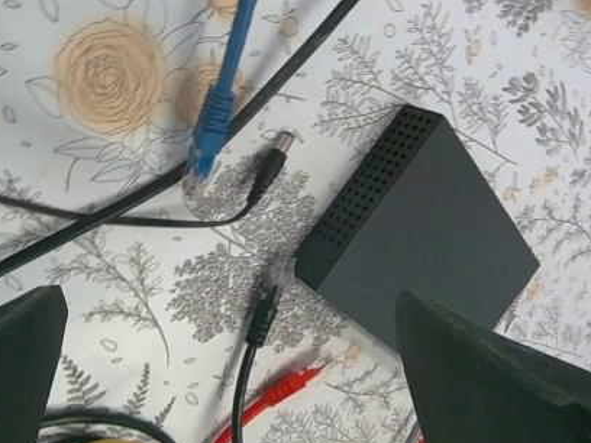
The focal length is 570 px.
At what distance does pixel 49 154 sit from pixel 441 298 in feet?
0.722

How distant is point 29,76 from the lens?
0.175 metres

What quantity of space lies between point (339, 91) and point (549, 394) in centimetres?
19.1

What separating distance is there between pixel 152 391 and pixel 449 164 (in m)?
0.176

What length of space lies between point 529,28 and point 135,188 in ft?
0.764

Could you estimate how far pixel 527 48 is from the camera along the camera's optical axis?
0.326 meters

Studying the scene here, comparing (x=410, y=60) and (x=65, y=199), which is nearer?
(x=65, y=199)

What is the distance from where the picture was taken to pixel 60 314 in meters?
0.142

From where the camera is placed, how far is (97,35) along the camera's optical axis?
184 mm

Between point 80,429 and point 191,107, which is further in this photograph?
point 80,429

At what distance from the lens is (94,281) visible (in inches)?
8.49

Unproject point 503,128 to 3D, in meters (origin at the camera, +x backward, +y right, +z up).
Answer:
(-0.339, 0.118, 0.053)

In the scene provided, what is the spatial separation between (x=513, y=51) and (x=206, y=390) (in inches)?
9.46

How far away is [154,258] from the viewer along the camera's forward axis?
229 mm

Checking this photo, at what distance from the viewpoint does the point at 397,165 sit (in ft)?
0.875

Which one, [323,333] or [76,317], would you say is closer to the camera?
[76,317]

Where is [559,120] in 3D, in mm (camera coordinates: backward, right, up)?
(-373, 163, 62)

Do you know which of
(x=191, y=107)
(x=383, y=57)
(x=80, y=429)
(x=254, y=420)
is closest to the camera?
(x=191, y=107)

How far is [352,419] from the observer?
36.0 centimetres

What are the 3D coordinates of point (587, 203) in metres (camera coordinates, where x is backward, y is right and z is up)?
(-0.437, 0.211, 0.013)

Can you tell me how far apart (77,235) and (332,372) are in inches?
7.29

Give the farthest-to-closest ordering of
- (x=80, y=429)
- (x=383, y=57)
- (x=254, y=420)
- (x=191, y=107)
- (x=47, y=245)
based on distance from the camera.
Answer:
1. (x=254, y=420)
2. (x=383, y=57)
3. (x=80, y=429)
4. (x=191, y=107)
5. (x=47, y=245)

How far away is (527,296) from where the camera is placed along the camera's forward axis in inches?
17.16
